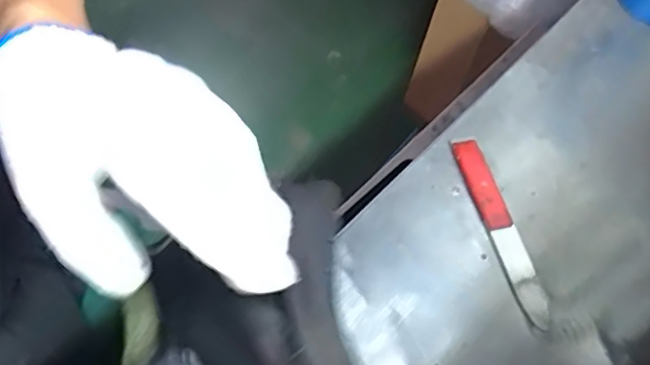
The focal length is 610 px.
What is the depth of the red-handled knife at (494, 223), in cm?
47.6
